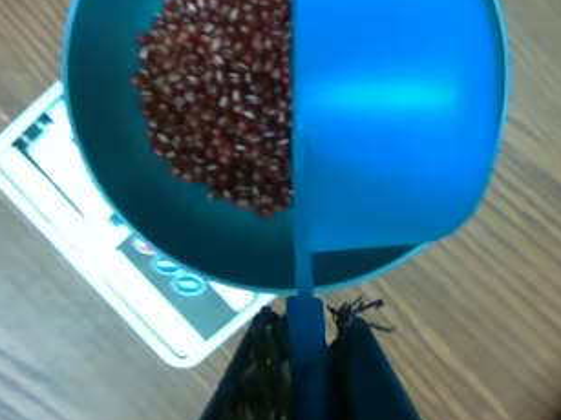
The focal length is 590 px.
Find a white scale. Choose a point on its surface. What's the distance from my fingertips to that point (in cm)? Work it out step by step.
Where the fingertips would meet: pixel (326, 346), depth ≈ 9.5 cm
White scale: pixel (183, 313), depth ≈ 30.2 cm
Ahead = object depth - fingertip depth = 30.2 - 9.5 = 20.7 cm
Right of the fingertips ≈ -7.3 cm
Down from the fingertips ≈ 6.0 cm
Distance = √(ahead² + right² + down²) = √(20.7² + (-7.3)² + 6.0²) = 22.8 cm
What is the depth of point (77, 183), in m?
0.298
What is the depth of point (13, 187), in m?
0.297
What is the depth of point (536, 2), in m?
0.334
